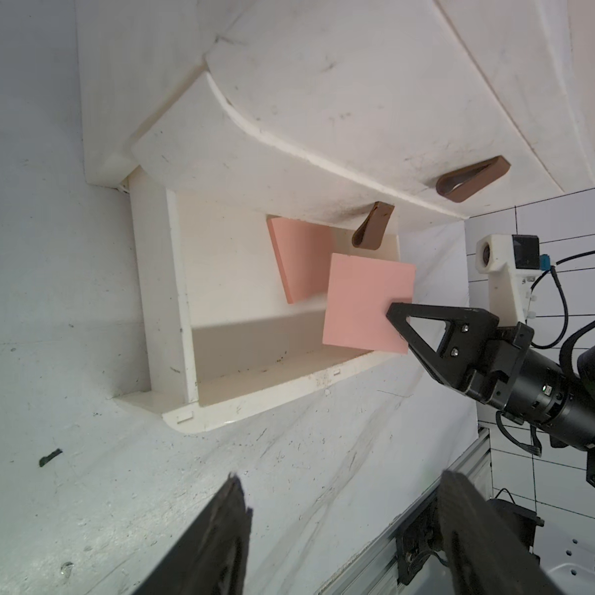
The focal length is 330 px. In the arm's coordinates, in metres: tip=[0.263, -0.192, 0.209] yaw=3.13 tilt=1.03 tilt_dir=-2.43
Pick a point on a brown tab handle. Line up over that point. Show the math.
Brown tab handle: at (457, 184)
Spot straight below the gripper: (104, 410)
Offset right in the picture ≈ 0.100 m
Offset up in the picture ≈ 0.120 m
Picture right, in the arm's axes = (cos(yaw), sin(yaw)) = (cos(3.13), sin(3.13)) = (-1.000, 0.012)
Picture up, in the arm's axes = (-sin(yaw), cos(yaw)) = (-0.012, -1.000)
Move = offset right × picture right + offset up × picture up = 0.100 × (-1.000, 0.012) + 0.120 × (-0.012, -1.000) = (-0.101, -0.119) m
Target = tip + move = (0.263, -0.192) + (-0.101, -0.119) = (0.162, -0.311) m
Length of the move = √((-0.101)² + (-0.119)²) = 0.156 m
Lined up before moving (within 0.02 m)? 0.156 ≥ 0.02, so no
